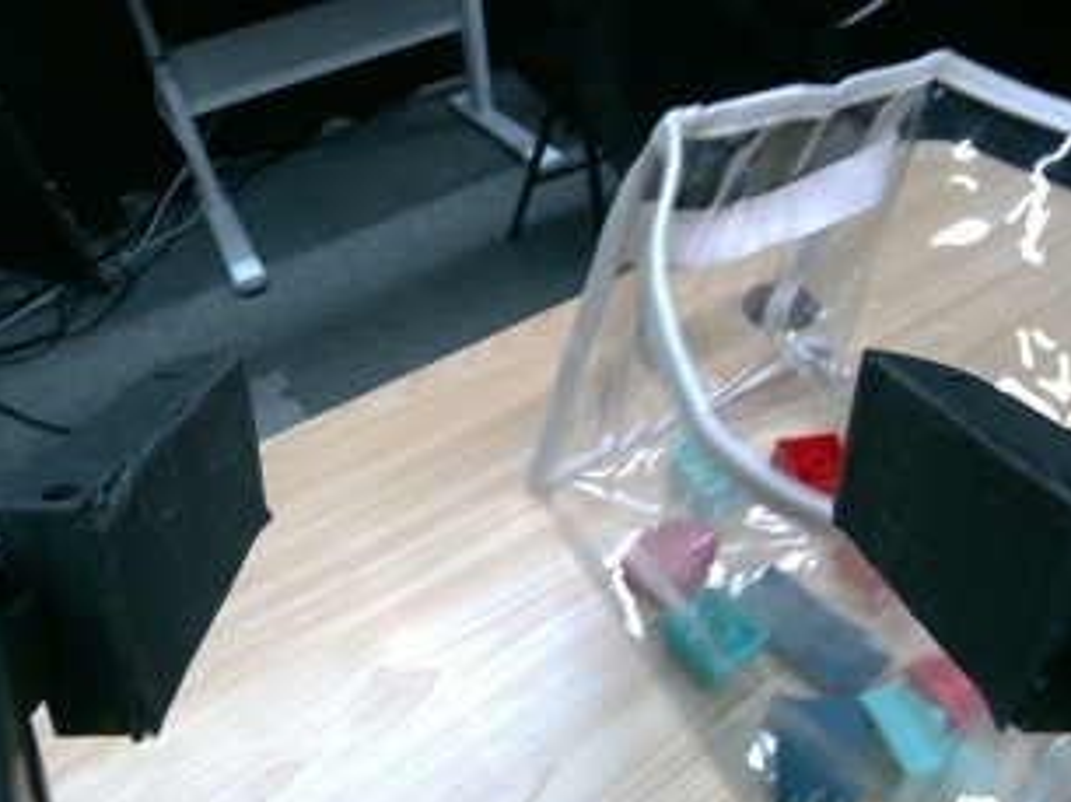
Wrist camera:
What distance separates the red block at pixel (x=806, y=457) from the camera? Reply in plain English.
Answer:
Around 14.5 inches.
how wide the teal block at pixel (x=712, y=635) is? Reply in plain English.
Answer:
1.3 inches
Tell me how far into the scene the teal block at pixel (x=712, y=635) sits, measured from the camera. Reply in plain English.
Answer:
Approximately 12.5 inches.
